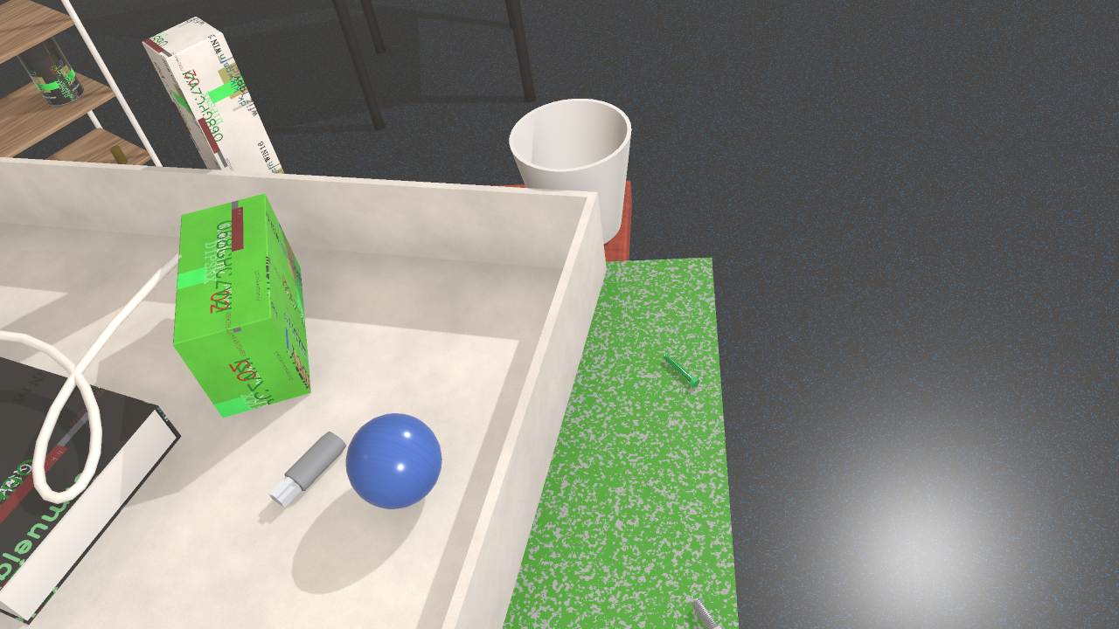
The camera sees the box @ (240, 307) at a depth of 554 mm.
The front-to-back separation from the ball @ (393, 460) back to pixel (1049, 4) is 1660 mm.
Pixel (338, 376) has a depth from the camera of 608 mm.
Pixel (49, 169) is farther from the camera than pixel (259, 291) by 152 mm.
